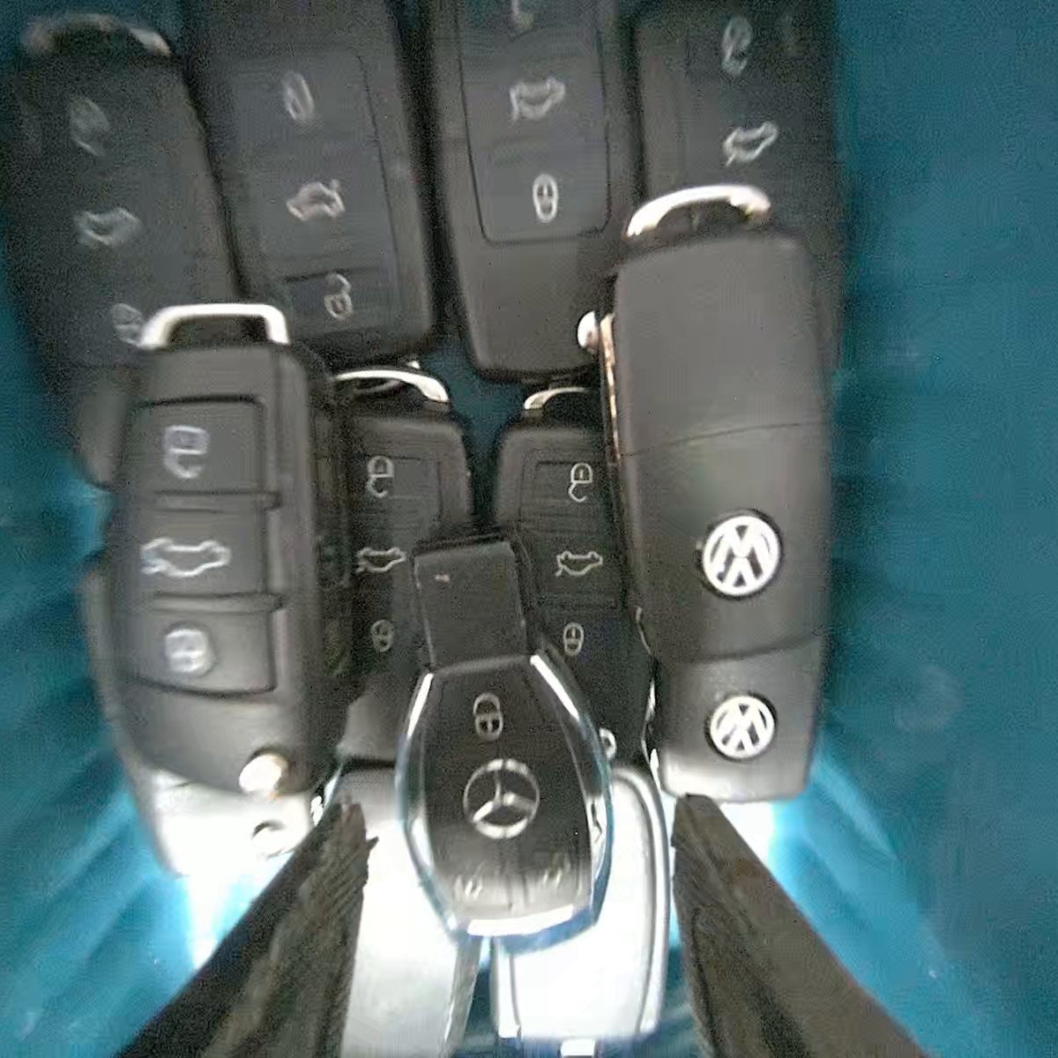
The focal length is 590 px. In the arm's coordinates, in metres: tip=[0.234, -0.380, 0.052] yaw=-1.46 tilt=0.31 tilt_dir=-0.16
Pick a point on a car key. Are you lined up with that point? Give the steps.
Car key: pixel (504, 805)
Spot straight below the gripper: (519, 842)
Gap right in the image: about -0.002 m
Gap up in the image: about 0.008 m
Image right, in the arm's axes = (cos(yaw), sin(yaw)) = (cos(-1.46), sin(-1.46)) = (0.111, -0.994)
Image up, in the arm's axes = (-sin(yaw), cos(yaw)) = (0.994, 0.111)
Move = gap right * image right + gap up * image up = -0.002 * (0.111, -0.994) + 0.008 * (0.994, 0.111) = (0.008, 0.003) m
Target = tip + move = (0.234, -0.380) + (0.008, 0.003) = (0.242, -0.377) m
Distance to move = sqrt(0.008^2 + 0.003^2) = 0.009 m
Lined up (within 0.02 m)? 0.009 < 0.02, so yes
